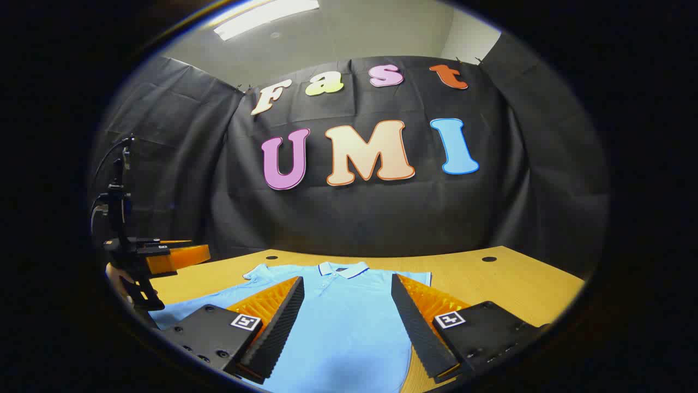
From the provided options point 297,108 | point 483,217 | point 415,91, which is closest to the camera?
point 483,217

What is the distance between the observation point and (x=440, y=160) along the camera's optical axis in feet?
2.064

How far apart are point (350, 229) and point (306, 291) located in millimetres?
370

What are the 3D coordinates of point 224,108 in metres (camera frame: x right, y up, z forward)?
(-0.883, 0.738, 0.817)

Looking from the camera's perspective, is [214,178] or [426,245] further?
[214,178]

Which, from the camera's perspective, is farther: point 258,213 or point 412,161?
point 258,213

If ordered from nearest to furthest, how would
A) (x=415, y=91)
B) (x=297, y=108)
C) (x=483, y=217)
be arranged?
(x=483, y=217) < (x=415, y=91) < (x=297, y=108)

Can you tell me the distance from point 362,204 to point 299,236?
12.89 inches

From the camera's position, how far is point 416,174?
0.648 meters

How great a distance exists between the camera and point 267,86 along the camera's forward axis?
2.807ft

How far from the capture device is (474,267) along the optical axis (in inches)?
15.37

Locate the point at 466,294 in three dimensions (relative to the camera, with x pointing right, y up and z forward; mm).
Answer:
(255, -230, 261)

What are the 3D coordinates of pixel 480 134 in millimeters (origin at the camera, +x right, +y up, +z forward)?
(617, 357, 586)

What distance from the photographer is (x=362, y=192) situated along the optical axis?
689 mm

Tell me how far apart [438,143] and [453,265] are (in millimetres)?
543

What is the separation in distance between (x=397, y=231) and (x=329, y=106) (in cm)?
74.4

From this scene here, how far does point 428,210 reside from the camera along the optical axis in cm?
62.5

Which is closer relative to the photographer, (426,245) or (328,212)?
(426,245)

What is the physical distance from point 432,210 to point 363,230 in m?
0.286

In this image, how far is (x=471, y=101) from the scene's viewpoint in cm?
60.0

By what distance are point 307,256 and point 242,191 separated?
19.86 inches

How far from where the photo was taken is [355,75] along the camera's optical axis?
0.760 metres

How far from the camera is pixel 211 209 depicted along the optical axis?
2.709 ft
